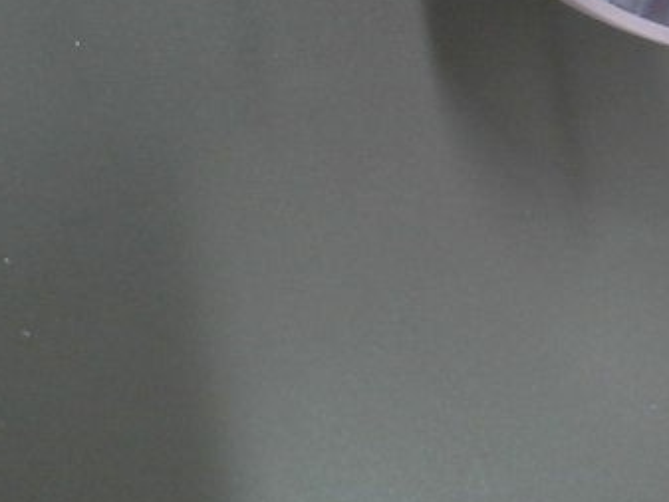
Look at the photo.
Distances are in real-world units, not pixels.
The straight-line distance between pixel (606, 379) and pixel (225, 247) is 5.3 inches.
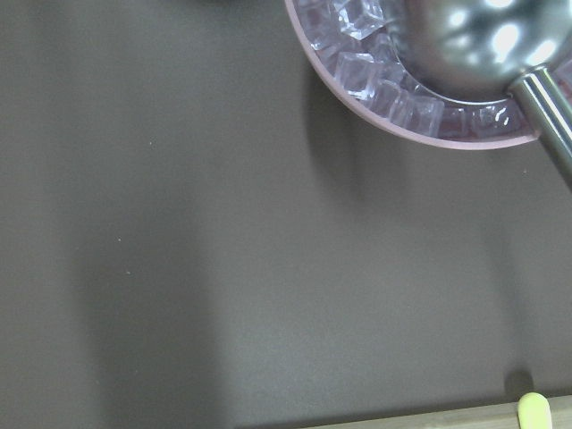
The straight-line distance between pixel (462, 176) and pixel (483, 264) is 2.6 inches.
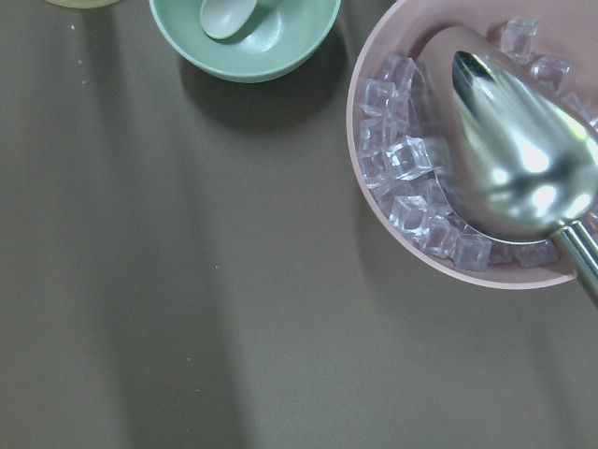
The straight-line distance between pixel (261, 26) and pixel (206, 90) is 2.6 inches.
